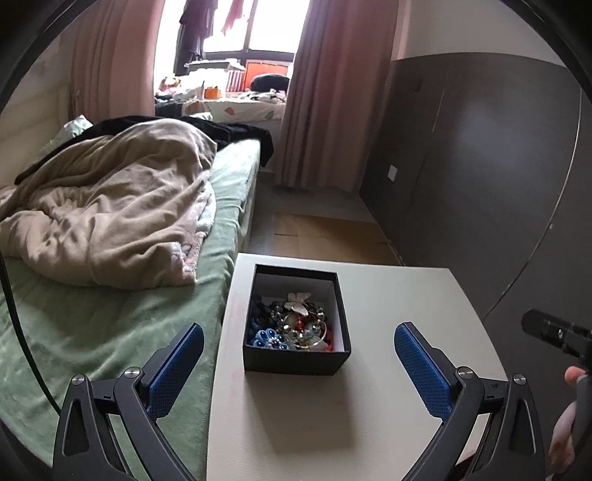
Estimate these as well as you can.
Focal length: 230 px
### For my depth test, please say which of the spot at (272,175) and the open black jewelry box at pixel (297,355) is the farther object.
The spot at (272,175).

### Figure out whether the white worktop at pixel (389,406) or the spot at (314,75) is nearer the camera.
The white worktop at pixel (389,406).

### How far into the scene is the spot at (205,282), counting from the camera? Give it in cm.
About 31.8 centimetres.

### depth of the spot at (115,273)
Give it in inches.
About 9.3 inches.

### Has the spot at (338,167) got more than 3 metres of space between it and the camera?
Nope.

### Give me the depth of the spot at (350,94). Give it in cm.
About 119.9 centimetres.

